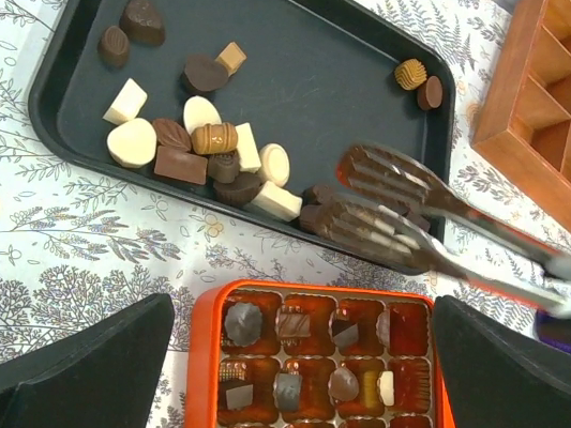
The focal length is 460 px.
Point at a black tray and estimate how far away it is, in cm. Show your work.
Position in the image: (318, 96)
Opposite edges: (58, 27), (449, 157)
Apparent size = √((449 − 58)² + (157 − 27)²) = 412 px
True size ≈ 34.2 cm
Distance = focal length × true size ÷ apparent size = 460 × 34.2 ÷ 412 = 38.2 cm
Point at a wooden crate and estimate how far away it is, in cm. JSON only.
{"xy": [552, 118], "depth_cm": 53.2}
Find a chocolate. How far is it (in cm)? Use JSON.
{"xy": [141, 24], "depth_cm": 33.4}
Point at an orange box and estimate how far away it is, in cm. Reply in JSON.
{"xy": [201, 419], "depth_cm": 27.6}
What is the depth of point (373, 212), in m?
0.243
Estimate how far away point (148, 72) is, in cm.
34.5
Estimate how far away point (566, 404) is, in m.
0.074
